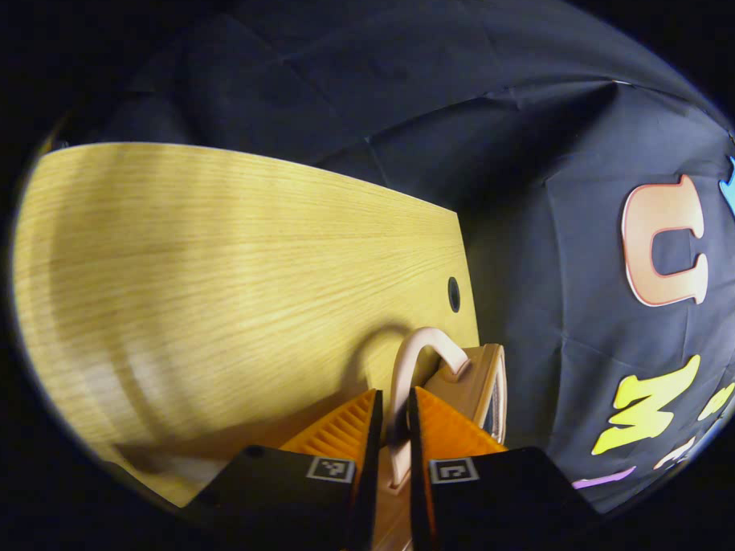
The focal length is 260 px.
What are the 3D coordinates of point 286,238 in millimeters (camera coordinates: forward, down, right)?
(105, -18, -35)

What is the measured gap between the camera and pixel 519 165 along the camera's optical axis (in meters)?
0.347

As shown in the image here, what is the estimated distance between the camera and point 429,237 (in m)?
0.268

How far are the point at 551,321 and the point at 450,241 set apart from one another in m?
0.253

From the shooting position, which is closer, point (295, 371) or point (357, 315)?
point (295, 371)

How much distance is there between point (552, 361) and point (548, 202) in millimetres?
336

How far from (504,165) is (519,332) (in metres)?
0.348

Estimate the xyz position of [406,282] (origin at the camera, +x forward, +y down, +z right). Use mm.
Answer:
(200, 6, 30)

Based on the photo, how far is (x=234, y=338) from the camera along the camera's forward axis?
0.256 feet

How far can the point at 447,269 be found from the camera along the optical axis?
313 millimetres

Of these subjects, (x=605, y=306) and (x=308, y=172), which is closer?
(x=308, y=172)

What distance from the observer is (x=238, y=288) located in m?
0.083

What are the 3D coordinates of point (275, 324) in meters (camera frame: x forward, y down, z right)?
(0.094, 0.022, -0.037)

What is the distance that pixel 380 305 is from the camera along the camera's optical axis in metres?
0.162

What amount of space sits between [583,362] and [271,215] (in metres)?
0.543

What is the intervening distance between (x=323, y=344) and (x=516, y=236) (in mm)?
393

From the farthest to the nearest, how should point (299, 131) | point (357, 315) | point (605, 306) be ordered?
point (299, 131) > point (605, 306) > point (357, 315)

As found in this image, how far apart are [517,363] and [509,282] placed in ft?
0.614

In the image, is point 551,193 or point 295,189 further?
point 551,193

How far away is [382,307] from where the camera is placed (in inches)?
6.51

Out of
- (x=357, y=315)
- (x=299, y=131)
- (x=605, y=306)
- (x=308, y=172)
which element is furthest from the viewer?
(x=299, y=131)

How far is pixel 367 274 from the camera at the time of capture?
0.507 feet

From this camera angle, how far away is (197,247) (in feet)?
0.230
